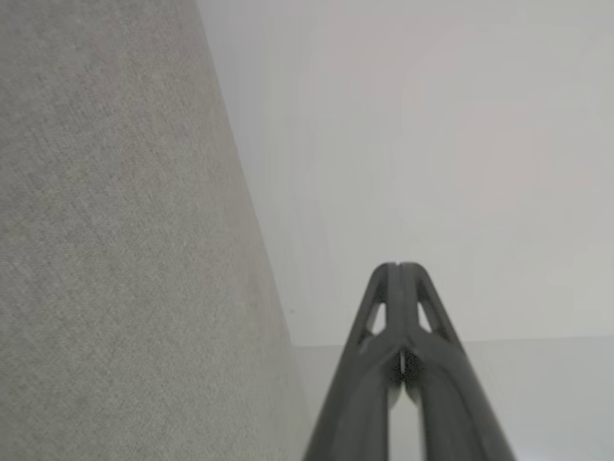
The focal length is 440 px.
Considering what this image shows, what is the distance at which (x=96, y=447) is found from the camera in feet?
0.731

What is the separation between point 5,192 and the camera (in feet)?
0.586

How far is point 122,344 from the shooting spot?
0.239 metres

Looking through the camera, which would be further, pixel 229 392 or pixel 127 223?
pixel 229 392

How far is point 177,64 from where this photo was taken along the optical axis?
0.306 metres

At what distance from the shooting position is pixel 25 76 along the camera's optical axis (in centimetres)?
18.7

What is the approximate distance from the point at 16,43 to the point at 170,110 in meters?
0.111

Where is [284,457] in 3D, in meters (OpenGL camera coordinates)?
(-0.024, -0.252, -0.508)

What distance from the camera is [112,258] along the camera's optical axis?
0.233 metres

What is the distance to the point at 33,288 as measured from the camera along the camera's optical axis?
0.190m

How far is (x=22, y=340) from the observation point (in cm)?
18.6

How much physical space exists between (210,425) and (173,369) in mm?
72

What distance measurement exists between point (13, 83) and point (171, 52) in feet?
0.441

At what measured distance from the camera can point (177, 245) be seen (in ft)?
0.964

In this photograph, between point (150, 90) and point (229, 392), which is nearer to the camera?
point (150, 90)

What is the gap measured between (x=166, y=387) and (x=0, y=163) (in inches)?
6.06

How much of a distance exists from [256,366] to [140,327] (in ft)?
0.625

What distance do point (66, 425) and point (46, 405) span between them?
0.016 metres

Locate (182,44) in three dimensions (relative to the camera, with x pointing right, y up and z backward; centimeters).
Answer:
(-8.4, 12.7, -31.3)

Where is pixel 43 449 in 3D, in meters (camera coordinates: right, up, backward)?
(-0.102, -0.086, -0.195)
